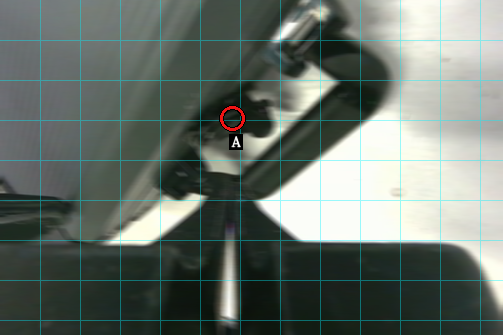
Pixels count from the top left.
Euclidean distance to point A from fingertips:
0.041 m.
